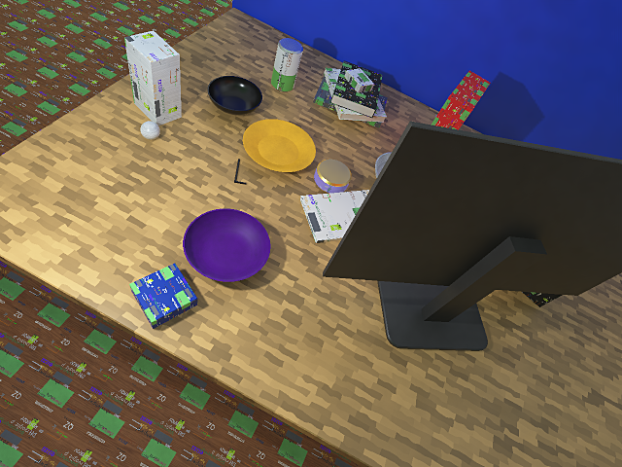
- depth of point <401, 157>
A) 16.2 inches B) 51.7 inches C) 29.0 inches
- A) 16.2 inches
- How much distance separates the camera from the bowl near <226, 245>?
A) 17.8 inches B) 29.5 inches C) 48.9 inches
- B) 29.5 inches
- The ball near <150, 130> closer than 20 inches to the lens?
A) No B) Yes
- A) No
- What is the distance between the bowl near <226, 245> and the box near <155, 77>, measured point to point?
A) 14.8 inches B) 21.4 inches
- A) 14.8 inches
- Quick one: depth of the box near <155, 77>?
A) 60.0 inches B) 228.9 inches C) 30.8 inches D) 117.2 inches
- C) 30.8 inches
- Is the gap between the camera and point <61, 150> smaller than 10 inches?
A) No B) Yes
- A) No
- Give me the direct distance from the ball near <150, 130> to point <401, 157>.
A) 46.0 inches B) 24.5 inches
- B) 24.5 inches
